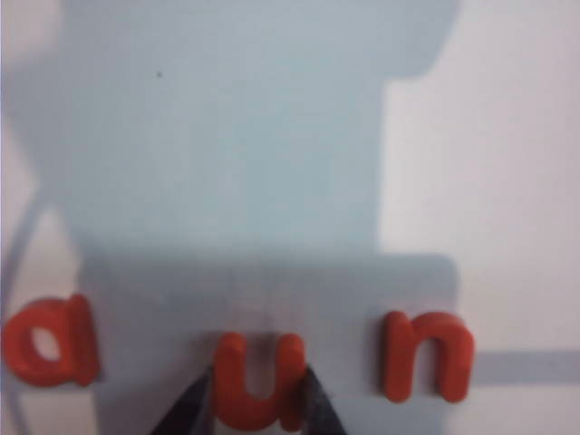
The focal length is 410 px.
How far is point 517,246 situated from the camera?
4.09 inches

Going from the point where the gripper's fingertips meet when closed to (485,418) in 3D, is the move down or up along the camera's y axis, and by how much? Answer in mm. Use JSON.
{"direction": "down", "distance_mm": 20}

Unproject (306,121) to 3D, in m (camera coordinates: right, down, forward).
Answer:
(0.003, -0.022, 0.094)

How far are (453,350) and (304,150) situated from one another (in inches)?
2.48

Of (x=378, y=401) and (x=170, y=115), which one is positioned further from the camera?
(x=378, y=401)

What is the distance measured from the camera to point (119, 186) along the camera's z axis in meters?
0.096

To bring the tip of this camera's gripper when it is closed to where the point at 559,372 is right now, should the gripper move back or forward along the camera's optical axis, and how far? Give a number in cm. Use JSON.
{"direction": "forward", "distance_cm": 1.8}

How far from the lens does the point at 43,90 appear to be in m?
0.090

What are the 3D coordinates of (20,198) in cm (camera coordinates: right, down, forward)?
(-6.4, -0.4, 9.6)

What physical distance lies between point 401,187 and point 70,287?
0.279 ft

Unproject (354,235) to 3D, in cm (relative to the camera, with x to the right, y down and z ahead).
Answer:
(1.5, 0.5, 10.2)

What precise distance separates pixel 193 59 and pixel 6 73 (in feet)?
0.133

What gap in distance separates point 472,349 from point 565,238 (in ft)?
0.119

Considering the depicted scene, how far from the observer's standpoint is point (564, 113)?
96mm

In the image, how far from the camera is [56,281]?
0.334 ft

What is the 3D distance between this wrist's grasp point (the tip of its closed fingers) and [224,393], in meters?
0.010

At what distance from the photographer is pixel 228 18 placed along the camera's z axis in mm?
88

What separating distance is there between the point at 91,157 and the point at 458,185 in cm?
8.6

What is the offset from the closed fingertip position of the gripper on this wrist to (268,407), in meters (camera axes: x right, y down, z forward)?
(0.003, 0.009, 0.004)

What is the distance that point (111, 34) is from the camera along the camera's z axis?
8.8 cm

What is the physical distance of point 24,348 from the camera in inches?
4.04

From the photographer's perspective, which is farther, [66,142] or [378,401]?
[378,401]

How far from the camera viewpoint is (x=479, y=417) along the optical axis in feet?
0.382
